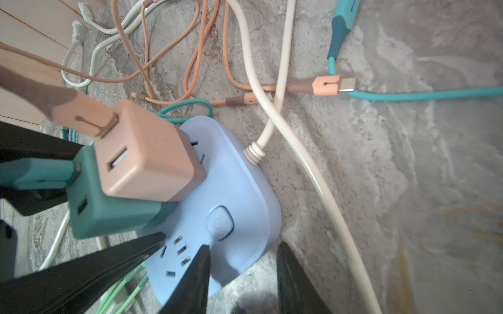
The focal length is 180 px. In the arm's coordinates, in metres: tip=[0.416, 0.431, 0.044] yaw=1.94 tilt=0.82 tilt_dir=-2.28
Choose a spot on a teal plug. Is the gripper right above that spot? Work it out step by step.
Teal plug: pixel (114, 214)
Going straight down, the gripper lands at: (237, 253)
Error right in the picture ≈ -0.040 m
Error up in the picture ≈ 0.021 m
Picture right, in the arm's axes = (cos(yaw), sin(yaw)) = (cos(1.94), sin(1.94)) = (-0.361, 0.933)
Picture up, in the arm's axes = (-sin(yaw), cos(yaw)) = (-0.933, -0.361)
Move = error right × picture right + error up × picture up = -0.040 × (-0.361, 0.933) + 0.021 × (-0.933, -0.361) = (-0.005, -0.045) m
Goal = tip + move = (0.416, 0.431) + (-0.005, -0.045) = (0.411, 0.386) m
Distance to move = √((-0.005)² + (-0.045)²) = 0.045 m
Lined up (within 0.02 m)? 0.045 ≥ 0.02, so no
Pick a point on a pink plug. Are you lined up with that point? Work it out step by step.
Pink plug: pixel (147, 160)
Going straight down, the gripper lands at: (237, 253)
Error right in the picture ≈ -0.015 m
Error up in the picture ≈ 0.041 m
Picture right, in the arm's axes = (cos(yaw), sin(yaw)) = (cos(1.94), sin(1.94)) = (-0.361, 0.933)
Picture up, in the arm's axes = (-sin(yaw), cos(yaw)) = (-0.933, -0.361)
Move = error right × picture right + error up × picture up = -0.015 × (-0.361, 0.933) + 0.041 × (-0.933, -0.361) = (-0.033, -0.029) m
Goal = tip + move = (0.416, 0.431) + (-0.033, -0.029) = (0.383, 0.402) m
Distance to move = √((-0.033)² + (-0.029)²) = 0.044 m
Lined up (within 0.02 m)? 0.044 ≥ 0.02, so no
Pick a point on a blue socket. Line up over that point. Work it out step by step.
Blue socket: pixel (239, 185)
Going straight down, the gripper lands at: (237, 253)
Error right in the picture ≈ 0.004 m
Error up in the picture ≈ 0.034 m
Picture right, in the arm's axes = (cos(yaw), sin(yaw)) = (cos(1.94), sin(1.94)) = (-0.361, 0.933)
Picture up, in the arm's axes = (-sin(yaw), cos(yaw)) = (-0.933, -0.361)
Move = error right × picture right + error up × picture up = 0.004 × (-0.361, 0.933) + 0.034 × (-0.933, -0.361) = (-0.033, -0.009) m
Goal = tip + move = (0.416, 0.431) + (-0.033, -0.009) = (0.383, 0.422) m
Distance to move = √((-0.033)² + (-0.009)²) = 0.034 m
Lined up before the move (within 0.02 m)? 0.034 ≥ 0.02, so no
